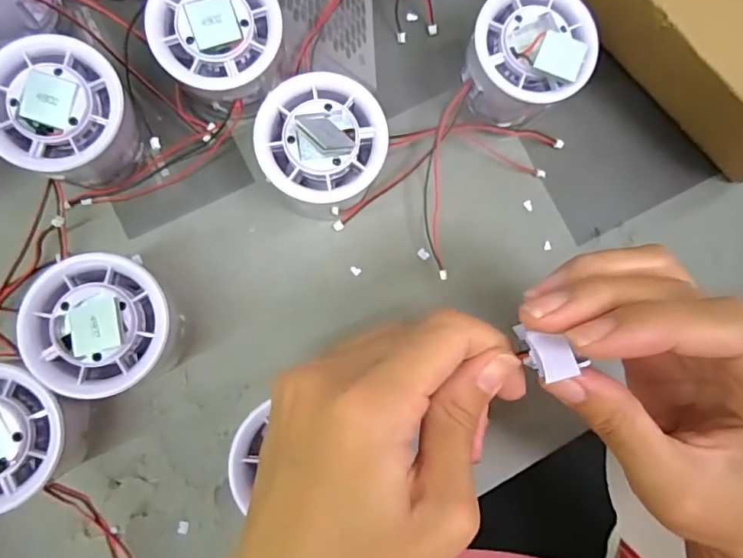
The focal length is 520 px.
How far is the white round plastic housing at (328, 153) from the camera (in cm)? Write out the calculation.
Edges: (323, 71), (323, 218)
Real size ≈ 7.1 cm
Size in the image = 218 − 71 = 147 px
Distance from the camera = focal length × real size / size in the image = 520 × 7.1 / 147 = 25.1 cm
